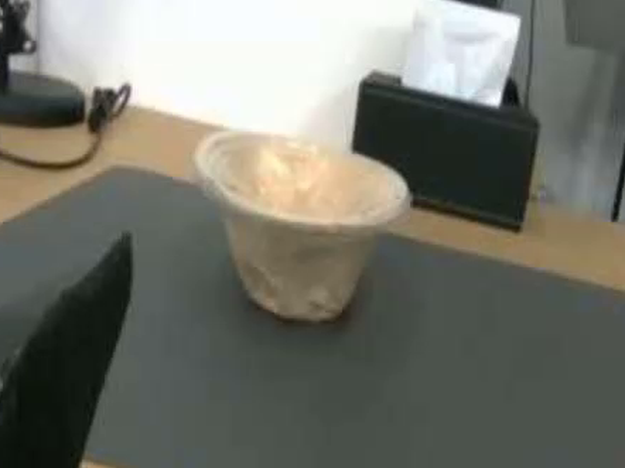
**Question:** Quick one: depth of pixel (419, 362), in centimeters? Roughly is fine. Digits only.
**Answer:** 45

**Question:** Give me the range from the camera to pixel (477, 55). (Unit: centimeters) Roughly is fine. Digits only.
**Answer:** 80

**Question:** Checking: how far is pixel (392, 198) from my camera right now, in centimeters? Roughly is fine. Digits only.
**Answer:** 49

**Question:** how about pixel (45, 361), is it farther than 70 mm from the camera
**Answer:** Yes.

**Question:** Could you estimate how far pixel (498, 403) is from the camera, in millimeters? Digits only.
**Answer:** 419

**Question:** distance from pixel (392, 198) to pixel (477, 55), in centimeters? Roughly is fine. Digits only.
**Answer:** 36

